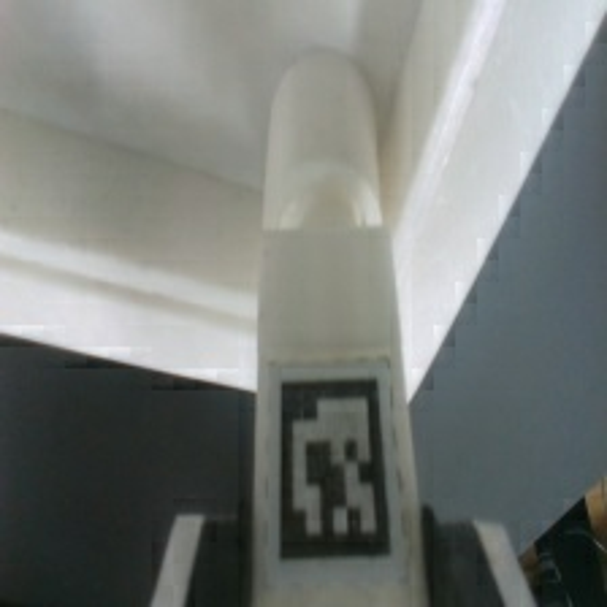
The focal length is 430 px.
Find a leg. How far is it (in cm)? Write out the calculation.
Pixel: (331, 326)
Endpoints: (258, 330), (396, 330)
Span in the image = 396 - 258 = 138 px
Physical span ≈ 2.5 cm
Depth = focal length * physical span / span in the image = 430 * 2.5 / 138 = 7.8 cm
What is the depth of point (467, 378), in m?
0.200
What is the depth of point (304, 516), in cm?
6.9
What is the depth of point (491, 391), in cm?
20.5
